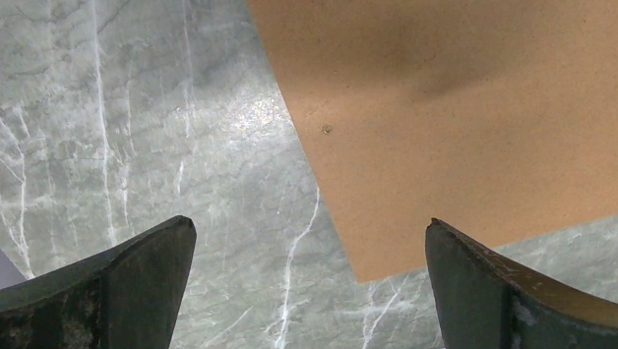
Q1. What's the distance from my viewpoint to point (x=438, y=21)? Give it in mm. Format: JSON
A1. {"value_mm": 175}

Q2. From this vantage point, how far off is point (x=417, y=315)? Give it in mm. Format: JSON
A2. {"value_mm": 272}

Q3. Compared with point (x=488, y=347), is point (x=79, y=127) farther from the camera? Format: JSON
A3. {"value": true}

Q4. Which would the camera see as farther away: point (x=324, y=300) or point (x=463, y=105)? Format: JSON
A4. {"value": "point (x=324, y=300)"}

